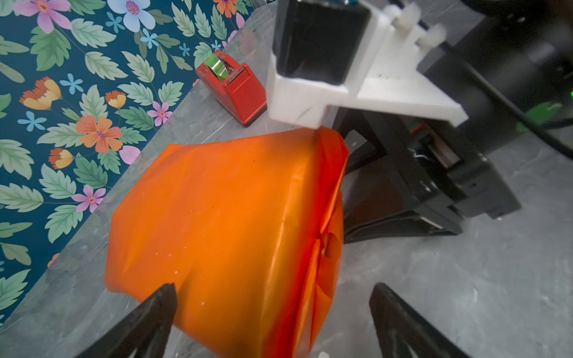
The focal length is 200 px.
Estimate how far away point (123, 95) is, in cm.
46.3
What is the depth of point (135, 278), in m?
0.145
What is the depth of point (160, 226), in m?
0.161
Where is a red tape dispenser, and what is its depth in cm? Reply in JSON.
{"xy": [229, 78], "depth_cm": 27.6}
